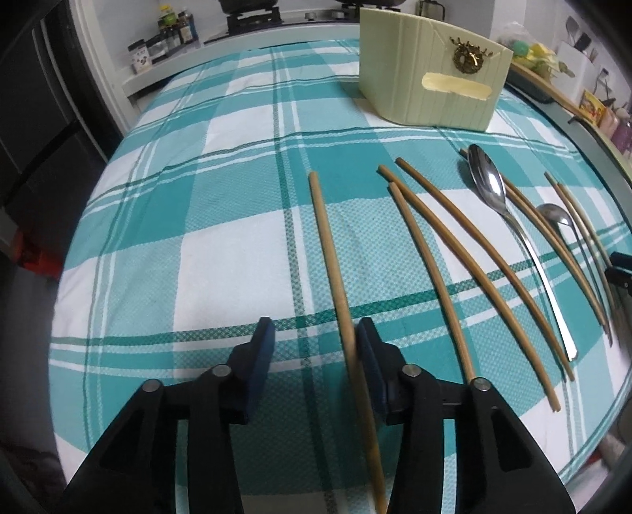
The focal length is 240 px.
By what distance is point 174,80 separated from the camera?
40.3cm

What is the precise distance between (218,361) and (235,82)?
1.367ft

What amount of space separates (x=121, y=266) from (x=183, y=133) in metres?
0.183

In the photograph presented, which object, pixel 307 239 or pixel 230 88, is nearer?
pixel 307 239

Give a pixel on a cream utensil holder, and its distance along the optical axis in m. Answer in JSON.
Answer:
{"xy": [426, 79], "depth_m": 0.166}

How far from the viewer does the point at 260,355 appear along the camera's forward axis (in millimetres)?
91

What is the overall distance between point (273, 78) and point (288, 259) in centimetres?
33.7

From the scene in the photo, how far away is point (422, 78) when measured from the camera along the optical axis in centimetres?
16.6

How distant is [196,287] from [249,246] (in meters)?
0.044

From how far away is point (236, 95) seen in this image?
0.281 m

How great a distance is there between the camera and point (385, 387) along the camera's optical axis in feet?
0.235

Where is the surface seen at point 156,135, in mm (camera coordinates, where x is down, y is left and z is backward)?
(-173, 216, -250)

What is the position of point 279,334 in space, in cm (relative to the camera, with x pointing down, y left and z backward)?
(3.9, 1.8, -12.5)

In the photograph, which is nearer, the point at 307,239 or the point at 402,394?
the point at 402,394

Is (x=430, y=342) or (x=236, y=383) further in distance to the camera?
(x=430, y=342)

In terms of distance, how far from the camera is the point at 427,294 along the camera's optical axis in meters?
0.130

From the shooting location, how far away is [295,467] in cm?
8.9

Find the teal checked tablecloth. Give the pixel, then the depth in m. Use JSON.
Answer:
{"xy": [221, 253], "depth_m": 0.152}

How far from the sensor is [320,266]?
14.3 cm
